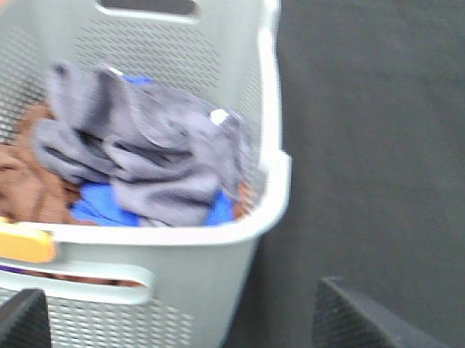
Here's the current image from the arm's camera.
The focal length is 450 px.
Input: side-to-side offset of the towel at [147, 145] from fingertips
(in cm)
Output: From here, 2 cm to the left.
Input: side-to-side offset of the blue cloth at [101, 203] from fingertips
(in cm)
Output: From here, 7 cm to the left.
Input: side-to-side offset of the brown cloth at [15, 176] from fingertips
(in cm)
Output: From here, 14 cm to the left.
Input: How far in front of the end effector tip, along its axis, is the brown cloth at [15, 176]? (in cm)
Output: Approximately 29 cm.
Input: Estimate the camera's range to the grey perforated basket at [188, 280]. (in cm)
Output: 26 cm or so.
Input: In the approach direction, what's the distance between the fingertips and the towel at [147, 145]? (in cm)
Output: Roughly 27 cm.
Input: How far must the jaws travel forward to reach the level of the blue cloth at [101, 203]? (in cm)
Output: Approx. 30 cm.
